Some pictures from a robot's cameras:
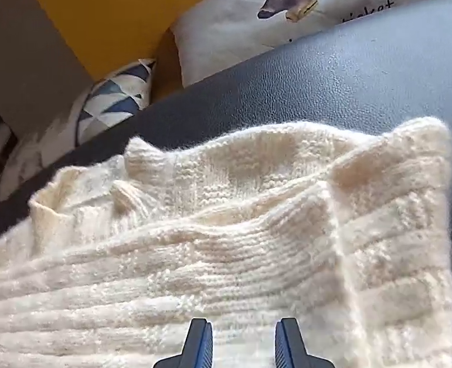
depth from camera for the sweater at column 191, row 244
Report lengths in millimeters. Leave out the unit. 160
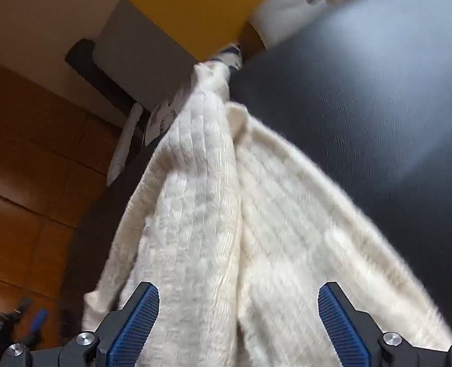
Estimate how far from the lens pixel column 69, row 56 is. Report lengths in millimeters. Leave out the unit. 1064
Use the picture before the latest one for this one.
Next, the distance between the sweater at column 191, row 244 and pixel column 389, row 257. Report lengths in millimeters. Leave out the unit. 86
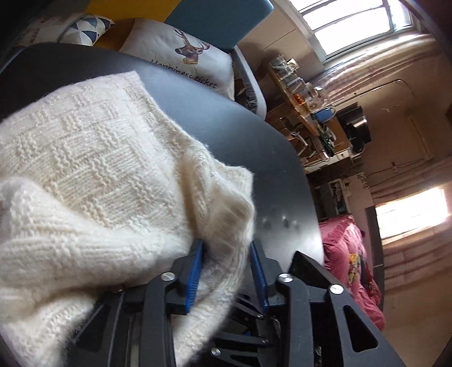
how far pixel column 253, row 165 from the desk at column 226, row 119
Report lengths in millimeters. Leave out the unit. 116
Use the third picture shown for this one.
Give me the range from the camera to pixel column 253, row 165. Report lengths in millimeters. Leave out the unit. 358
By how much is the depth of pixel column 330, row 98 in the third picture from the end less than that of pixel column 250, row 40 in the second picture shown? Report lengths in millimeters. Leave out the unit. 609
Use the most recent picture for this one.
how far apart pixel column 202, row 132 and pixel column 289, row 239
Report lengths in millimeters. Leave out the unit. 292
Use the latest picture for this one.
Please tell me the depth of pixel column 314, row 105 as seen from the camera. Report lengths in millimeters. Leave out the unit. 1154
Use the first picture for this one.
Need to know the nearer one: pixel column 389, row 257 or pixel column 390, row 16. pixel column 389, row 257
